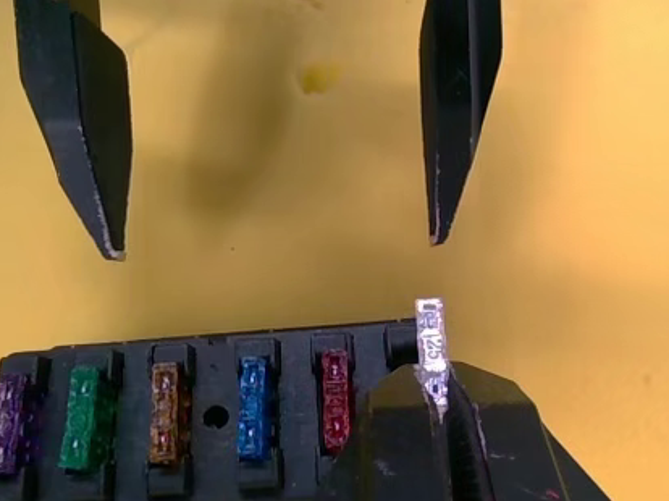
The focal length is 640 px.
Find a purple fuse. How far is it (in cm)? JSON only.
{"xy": [2, 461], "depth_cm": 11.2}
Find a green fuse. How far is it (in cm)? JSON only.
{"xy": [84, 453], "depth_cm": 11.3}
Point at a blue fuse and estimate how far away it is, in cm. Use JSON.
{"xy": [254, 372], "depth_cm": 11.7}
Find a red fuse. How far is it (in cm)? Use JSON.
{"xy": [336, 390], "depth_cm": 11.6}
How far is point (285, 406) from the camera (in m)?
0.121
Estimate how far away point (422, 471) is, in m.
0.068
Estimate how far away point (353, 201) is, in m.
0.168
